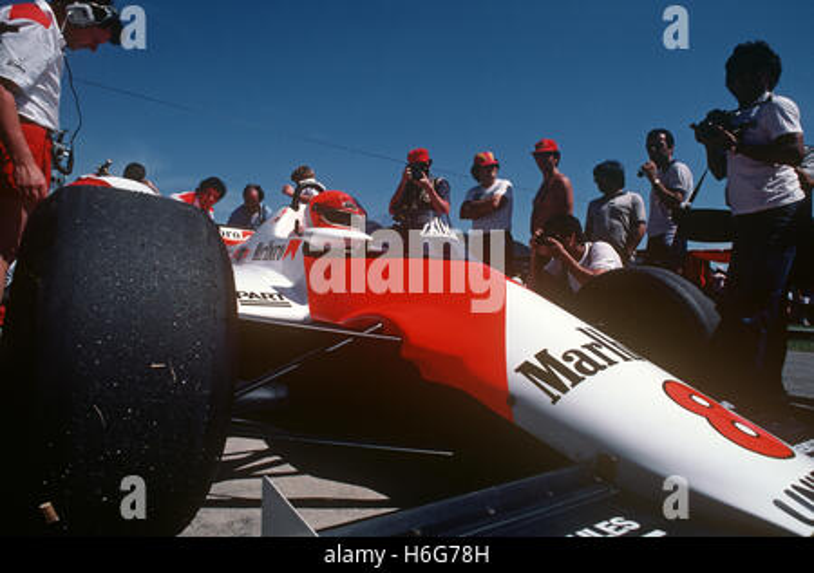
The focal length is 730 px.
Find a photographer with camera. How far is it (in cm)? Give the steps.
Position in the image: (758, 212)
Edge pixels: (755, 42), (762, 403)
Apparent span = √((762 - 755)² + (403 - 42)²) = 361 px
True span ≈ 163.2 cm
Distance from the camera = focal length × true span / apparent span = 730 × 163.2 / 361 = 330.0 cm
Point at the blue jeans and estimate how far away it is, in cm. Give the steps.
Position in the image: (760, 299)
Edge pixels: (751, 396), (769, 210)
Apparent span = √((769 - 751)² + (396 - 210)²) = 187 px
True span ≈ 83.0 cm
Distance from the camera = focal length × true span / apparent span = 730 × 83.0 / 187 = 324.0 cm
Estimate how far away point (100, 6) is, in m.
2.723
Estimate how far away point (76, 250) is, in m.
1.750
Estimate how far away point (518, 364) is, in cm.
206.8
